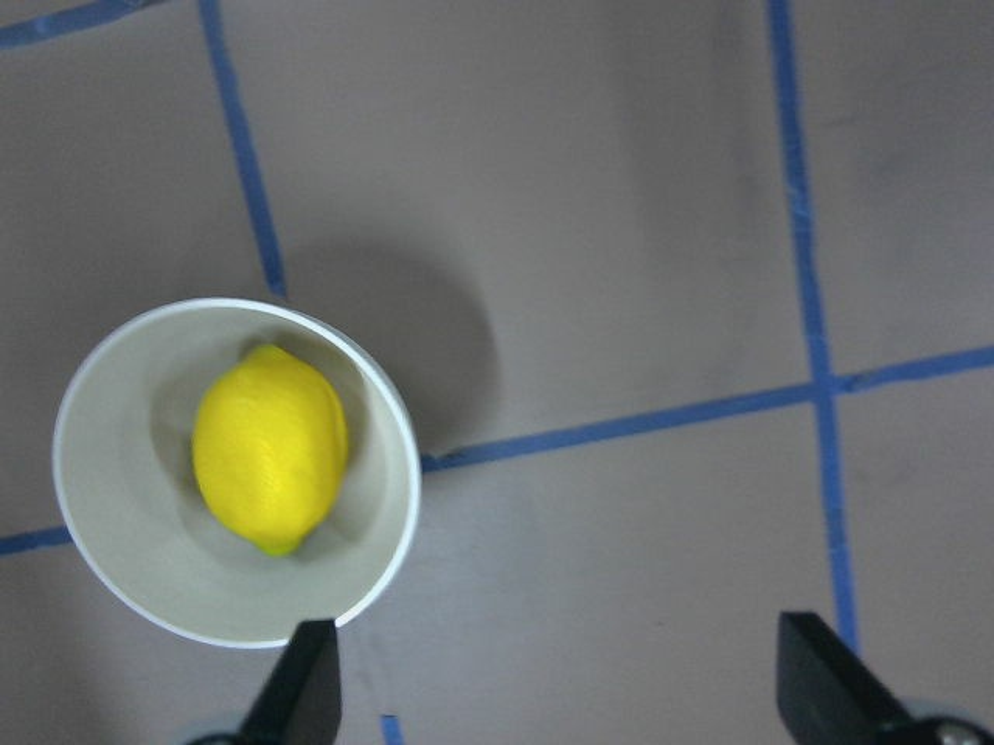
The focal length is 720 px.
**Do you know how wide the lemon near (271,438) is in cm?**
Maybe 7.4 centimetres.

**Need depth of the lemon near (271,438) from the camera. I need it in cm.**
Somewhere near 30.8 centimetres.

